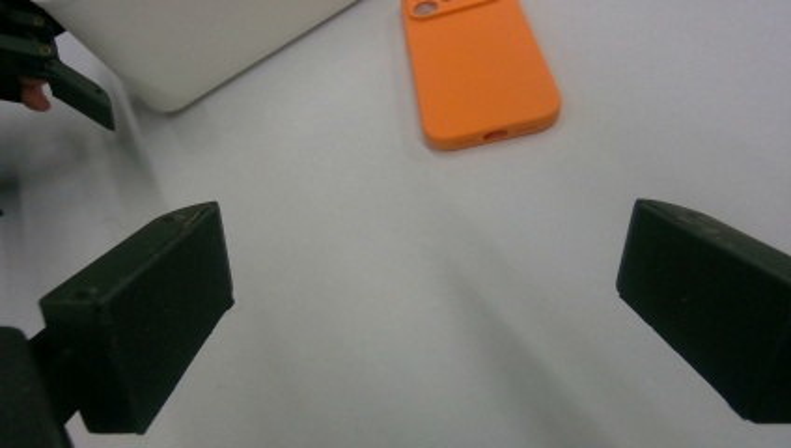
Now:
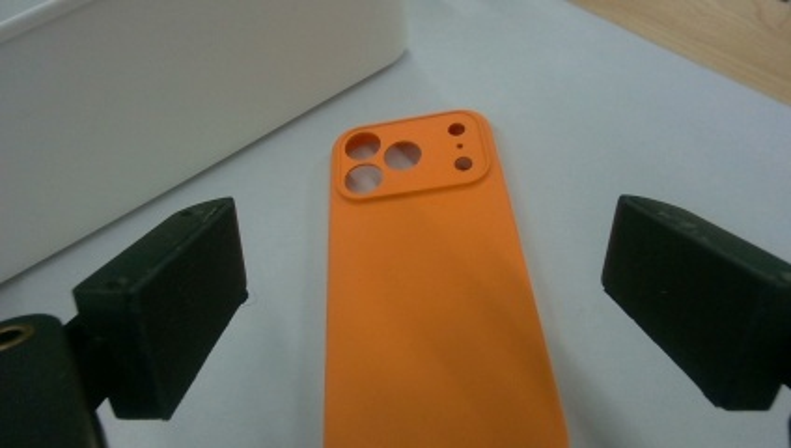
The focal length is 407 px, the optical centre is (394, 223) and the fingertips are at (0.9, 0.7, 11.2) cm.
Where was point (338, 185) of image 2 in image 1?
[409, 12]
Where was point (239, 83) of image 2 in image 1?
out of view
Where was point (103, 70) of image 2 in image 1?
out of view
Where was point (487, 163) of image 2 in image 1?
out of view
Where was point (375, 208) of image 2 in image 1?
[438, 22]
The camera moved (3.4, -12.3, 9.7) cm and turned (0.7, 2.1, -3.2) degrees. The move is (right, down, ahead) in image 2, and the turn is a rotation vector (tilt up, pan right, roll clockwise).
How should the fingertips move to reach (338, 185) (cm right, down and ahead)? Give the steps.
Match in image 1: (409, 12)
Lens distortion: small
With the camera's turn undone = (409, 12) rotated by (-0.7, -2.1, 3.2) degrees = (406, 19)
Shift in y = 19 - 185 = -166 px
Pixels from centre = 19 - 223 = -204 px
Depth = (focal length · move down - pixels from centre · move ahead) / shift = (407 · (-12.3) - (-204) · 9.7) / (-166) = (-5006.1 - (-1978.8)) / (-166) = -3027.3 / (-166) = 18.2 cm
Right of the camera = (x - centre x) · depth / focal length = (338 - 394) · 18.2 / 407 = -2.5 cm
Down from the camera = (y - centre y) · depth / focal length = (185 - 223) · 18.2 / 407 = -1.7 cm
From the fingertips = (right, down, depth) - fingertips = (-2.5, -1.7, 18.2) - (0.9, 0.7, 11.2) = (-3.4, -2.4, 7.0) cm
Is that point where the fingertips would close? no
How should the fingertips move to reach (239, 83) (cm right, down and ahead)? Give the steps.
Match in image 1: out of view, so can't triangulate
Estimated depth ≈ 18.6 cm
Right of the camera = (x - centre x) · depth / focal length = (239 - 394) · 18.6 / 407 = -7.1 cm
Down from the camera = (y - centre y) · depth / focal length = (83 - 223) · 18.6 / 407 = -6.4 cm
From the fingertips = (right, down, depth) - fingertips = (-7.1, -6.4, 18.6) - (0.9, 0.7, 11.2) = (-8.0, -7.1, 7.4) cm
Is that point where the fingertips would close? no
